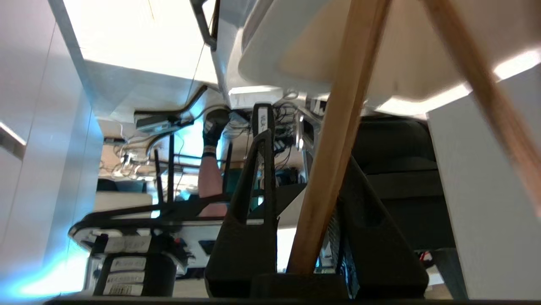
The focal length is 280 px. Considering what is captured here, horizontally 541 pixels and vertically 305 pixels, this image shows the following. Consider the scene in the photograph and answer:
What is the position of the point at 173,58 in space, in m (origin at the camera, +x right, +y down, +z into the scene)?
(-0.347, -0.357, 1.001)

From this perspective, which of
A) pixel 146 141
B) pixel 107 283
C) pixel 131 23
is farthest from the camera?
pixel 146 141

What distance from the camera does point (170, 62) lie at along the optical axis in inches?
40.16

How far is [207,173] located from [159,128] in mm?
337

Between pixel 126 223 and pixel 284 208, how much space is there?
0.583 ft

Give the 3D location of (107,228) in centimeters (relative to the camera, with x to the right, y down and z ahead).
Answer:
(-18.2, 8.2, 31.0)

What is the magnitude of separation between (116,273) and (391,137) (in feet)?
1.230

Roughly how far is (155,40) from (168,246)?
0.813 m

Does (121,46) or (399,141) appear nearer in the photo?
(399,141)

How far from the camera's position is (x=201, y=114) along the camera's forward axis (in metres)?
1.393

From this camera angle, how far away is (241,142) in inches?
66.61

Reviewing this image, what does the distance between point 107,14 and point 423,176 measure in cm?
93.6

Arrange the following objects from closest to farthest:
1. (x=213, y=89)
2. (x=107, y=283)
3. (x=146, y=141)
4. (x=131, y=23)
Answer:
(x=107, y=283) → (x=131, y=23) → (x=213, y=89) → (x=146, y=141)

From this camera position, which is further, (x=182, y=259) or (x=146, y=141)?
(x=146, y=141)

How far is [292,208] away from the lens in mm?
305

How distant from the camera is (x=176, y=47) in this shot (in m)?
0.951

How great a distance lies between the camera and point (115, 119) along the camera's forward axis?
143.3 cm

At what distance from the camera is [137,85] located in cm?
115.2

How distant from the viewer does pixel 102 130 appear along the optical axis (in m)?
1.551

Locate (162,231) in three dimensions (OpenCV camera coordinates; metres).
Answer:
(-0.122, 0.087, 0.316)

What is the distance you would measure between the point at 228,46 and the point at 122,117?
1.073 m

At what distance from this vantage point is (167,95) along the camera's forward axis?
1229 millimetres

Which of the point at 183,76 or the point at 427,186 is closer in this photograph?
the point at 427,186
